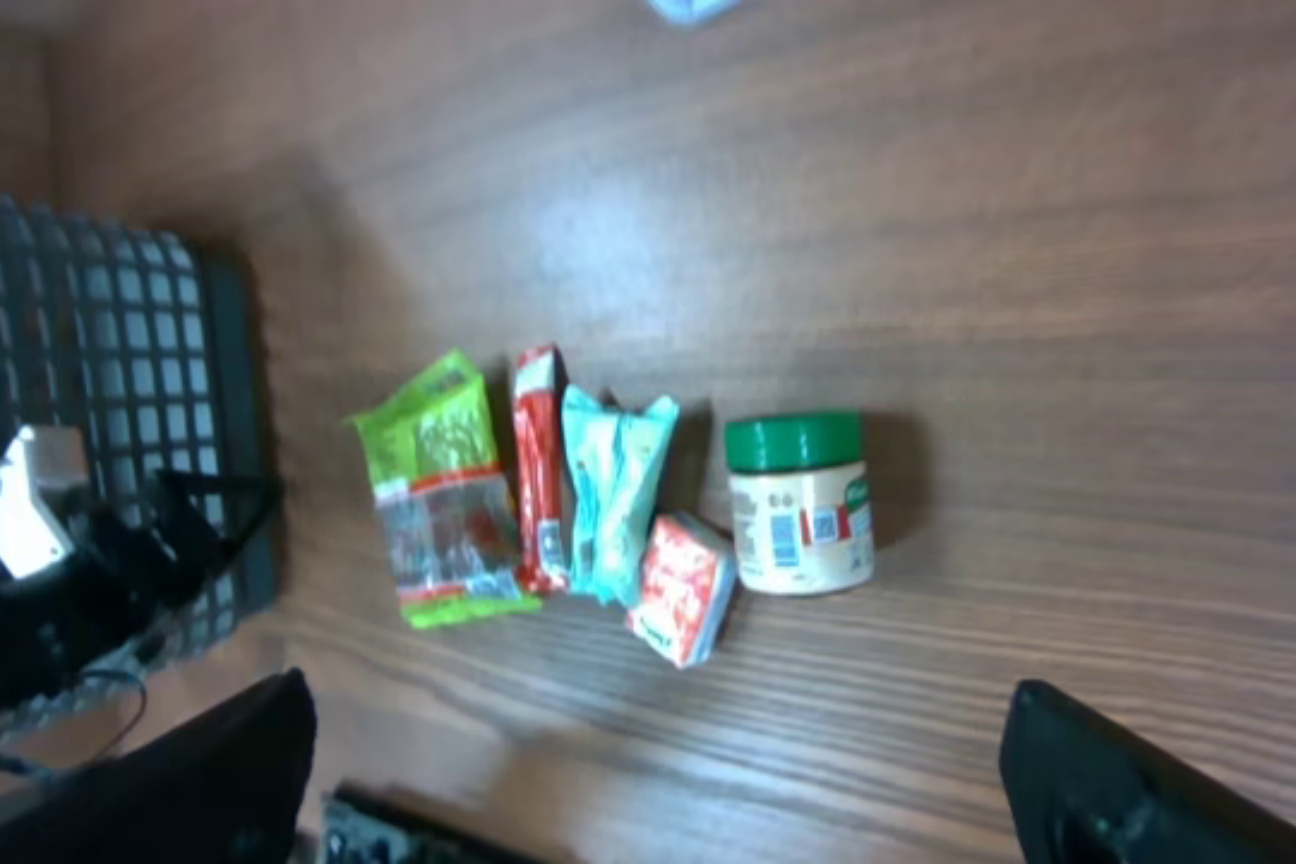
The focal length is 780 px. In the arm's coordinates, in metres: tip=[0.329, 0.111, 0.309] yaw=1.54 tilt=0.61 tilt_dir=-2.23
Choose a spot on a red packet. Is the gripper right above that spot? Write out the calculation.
Red packet: at (546, 562)
Going straight down, the gripper lands at: (988, 454)
Offset right in the picture ≈ -0.241 m
Offset up in the picture ≈ -0.076 m
Picture right, in the arm's axes = (cos(yaw), sin(yaw)) = (cos(1.54), sin(1.54)) = (0.031, 1.000)
Picture up, in the arm's axes = (-sin(yaw), cos(yaw)) = (-1.000, 0.031)
Move = offset right × picture right + offset up × picture up = -0.241 × (0.031, 1.000) + (-0.076) × (-1.000, 0.031) = (0.069, -0.243) m
Goal = tip + move = (0.329, 0.111) + (0.069, -0.243) = (0.398, -0.132) m
Length of the move = √(0.069² + (-0.243)²) = 0.253 m
Lined up (within 0.02 m)? 0.253 ≥ 0.02, so no
